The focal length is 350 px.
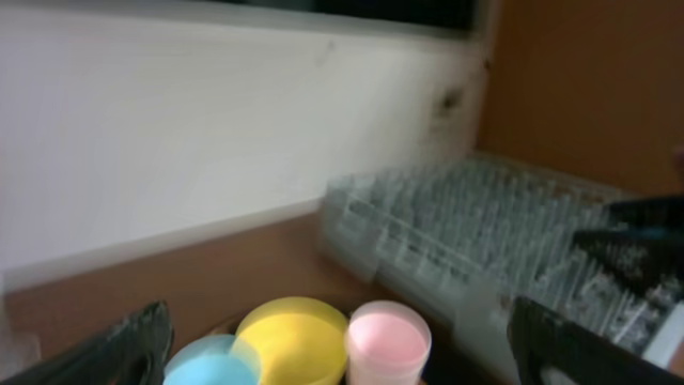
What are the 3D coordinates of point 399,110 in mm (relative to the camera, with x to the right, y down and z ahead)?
(146, -215, 901)

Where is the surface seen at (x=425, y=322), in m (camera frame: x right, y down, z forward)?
(0.110, 0.171, 0.459)

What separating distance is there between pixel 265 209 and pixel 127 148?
0.936 ft

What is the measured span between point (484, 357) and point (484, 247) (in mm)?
249

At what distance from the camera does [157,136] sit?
0.571 meters

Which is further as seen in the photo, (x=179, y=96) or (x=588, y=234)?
(x=179, y=96)

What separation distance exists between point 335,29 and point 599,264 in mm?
603

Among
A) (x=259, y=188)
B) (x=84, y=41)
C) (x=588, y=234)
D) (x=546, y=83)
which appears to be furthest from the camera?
(x=546, y=83)

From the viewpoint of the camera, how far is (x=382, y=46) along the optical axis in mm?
791

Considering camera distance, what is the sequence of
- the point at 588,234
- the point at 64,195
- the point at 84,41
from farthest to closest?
the point at 64,195 → the point at 84,41 → the point at 588,234

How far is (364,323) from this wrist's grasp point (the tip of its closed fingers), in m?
0.282

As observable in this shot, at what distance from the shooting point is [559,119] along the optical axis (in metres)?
0.904

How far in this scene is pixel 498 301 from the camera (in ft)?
1.292

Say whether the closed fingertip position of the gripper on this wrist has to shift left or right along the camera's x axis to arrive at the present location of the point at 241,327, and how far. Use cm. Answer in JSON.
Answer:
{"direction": "left", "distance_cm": 12.9}

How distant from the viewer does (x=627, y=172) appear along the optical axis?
2.628 feet

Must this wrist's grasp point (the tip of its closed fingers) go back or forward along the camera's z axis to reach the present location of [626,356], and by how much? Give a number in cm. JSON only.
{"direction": "back", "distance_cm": 3.4}

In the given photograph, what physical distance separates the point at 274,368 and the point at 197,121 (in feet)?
1.407

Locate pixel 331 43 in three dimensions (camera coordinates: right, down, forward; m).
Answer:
(-0.023, -0.309, 0.712)

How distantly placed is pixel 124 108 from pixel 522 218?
769 mm

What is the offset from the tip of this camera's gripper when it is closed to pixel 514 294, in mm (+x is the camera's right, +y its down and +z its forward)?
(192, 78, 289)

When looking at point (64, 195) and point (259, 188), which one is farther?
point (259, 188)

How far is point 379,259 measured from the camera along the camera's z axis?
0.548 meters

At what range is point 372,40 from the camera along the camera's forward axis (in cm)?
76.9

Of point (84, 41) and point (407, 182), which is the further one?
point (407, 182)

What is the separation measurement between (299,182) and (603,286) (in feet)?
1.890

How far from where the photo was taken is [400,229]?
0.509 meters

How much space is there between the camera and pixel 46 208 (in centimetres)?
51.2
